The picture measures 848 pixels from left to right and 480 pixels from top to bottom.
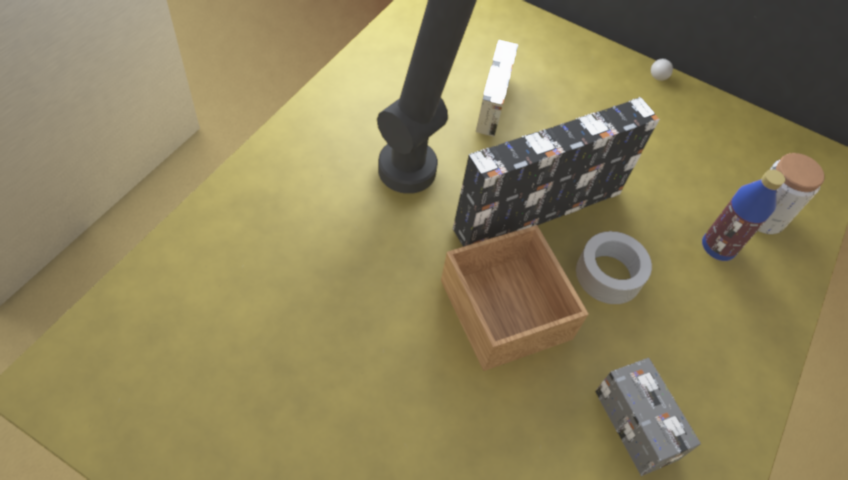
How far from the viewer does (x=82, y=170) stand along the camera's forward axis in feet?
6.62

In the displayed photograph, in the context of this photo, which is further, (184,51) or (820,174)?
(184,51)

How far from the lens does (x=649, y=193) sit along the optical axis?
128.9 cm

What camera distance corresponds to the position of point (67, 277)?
2.07 metres

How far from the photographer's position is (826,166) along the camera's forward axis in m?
1.37

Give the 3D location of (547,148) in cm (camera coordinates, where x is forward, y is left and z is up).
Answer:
(106.1, -18.7, 13.9)

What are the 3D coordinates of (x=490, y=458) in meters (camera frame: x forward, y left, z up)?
(0.993, -0.094, -0.310)

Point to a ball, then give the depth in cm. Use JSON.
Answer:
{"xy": [661, 69], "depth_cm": 142.8}

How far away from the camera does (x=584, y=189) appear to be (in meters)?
1.20

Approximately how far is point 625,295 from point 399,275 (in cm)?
36.7

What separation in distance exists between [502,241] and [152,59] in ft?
4.66

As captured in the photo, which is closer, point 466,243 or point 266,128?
point 466,243

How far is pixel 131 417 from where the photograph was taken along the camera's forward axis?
98.0cm

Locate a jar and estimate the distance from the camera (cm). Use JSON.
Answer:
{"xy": [793, 190], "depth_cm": 116.1}

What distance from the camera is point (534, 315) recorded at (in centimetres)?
112.3

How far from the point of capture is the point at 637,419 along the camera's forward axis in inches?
37.94

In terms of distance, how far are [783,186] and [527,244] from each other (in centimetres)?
44.1

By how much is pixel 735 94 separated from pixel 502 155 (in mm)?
720

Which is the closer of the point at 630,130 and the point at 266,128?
the point at 630,130
